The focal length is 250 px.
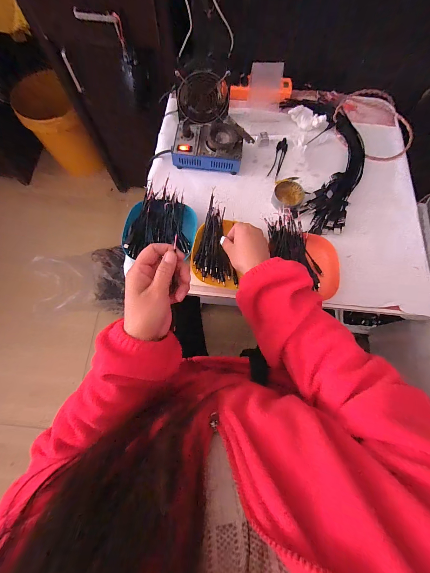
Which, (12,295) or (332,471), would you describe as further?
(12,295)

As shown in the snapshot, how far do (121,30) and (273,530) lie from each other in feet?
2.89

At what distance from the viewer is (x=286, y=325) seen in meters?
0.34

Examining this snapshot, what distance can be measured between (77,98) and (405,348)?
1121 mm

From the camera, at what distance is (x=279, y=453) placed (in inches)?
8.66

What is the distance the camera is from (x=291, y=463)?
20.9cm

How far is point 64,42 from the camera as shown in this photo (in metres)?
0.62

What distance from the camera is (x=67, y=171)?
4.038 ft

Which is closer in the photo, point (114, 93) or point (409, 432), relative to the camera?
point (409, 432)

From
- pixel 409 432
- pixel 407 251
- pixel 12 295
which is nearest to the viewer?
pixel 409 432

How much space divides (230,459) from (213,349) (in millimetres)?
689

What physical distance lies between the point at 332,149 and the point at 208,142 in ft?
0.98

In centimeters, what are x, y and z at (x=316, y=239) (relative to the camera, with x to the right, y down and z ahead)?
(20.0, -9.3, 48.7)

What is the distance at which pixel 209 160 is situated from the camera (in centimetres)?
53.6

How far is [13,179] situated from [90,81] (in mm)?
729

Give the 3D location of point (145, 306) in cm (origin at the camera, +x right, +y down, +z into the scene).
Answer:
(-8.1, 2.3, 28.6)

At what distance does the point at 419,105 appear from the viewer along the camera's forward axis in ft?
2.13

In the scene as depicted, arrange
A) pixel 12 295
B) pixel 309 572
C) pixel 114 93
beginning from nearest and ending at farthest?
pixel 309 572, pixel 114 93, pixel 12 295

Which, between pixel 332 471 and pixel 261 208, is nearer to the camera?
pixel 332 471

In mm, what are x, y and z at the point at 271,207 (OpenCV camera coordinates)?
(122, -172, 532)

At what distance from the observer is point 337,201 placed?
515 mm

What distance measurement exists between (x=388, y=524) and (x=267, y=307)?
23.8 centimetres

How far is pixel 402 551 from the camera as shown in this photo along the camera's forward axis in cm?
14.5
